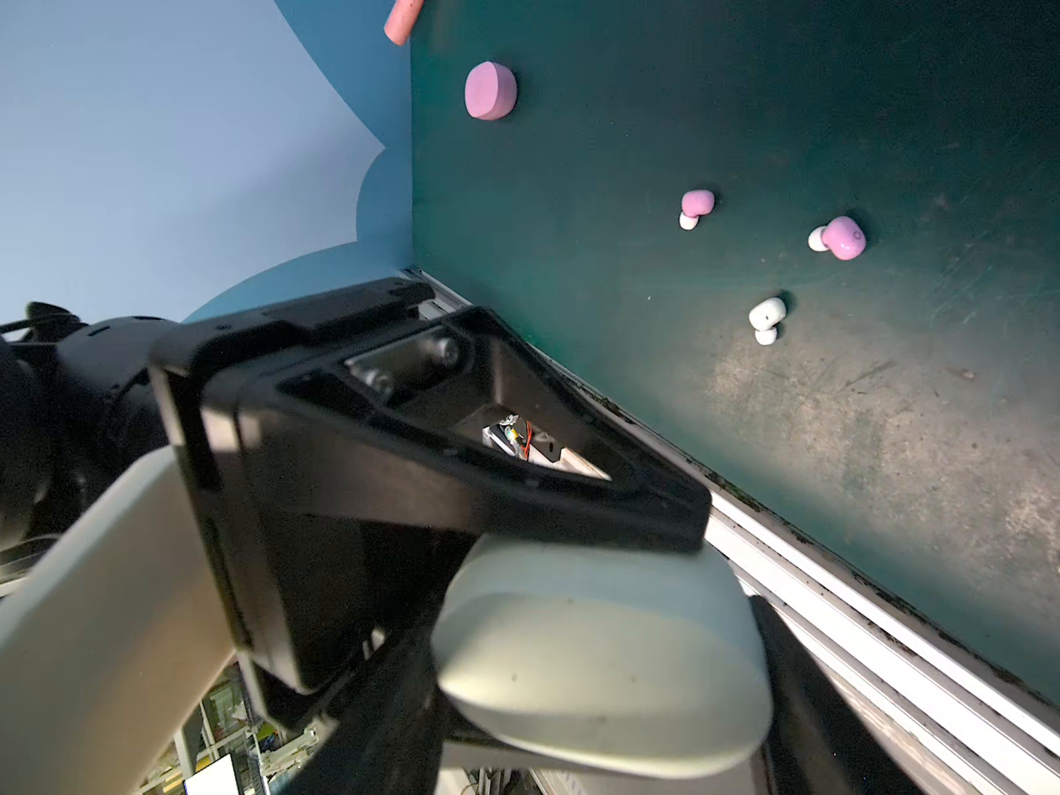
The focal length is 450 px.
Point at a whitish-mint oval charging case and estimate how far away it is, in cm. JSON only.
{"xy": [601, 659], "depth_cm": 7.3}
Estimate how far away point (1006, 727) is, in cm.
23.1
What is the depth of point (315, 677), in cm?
9.9
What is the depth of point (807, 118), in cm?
24.7
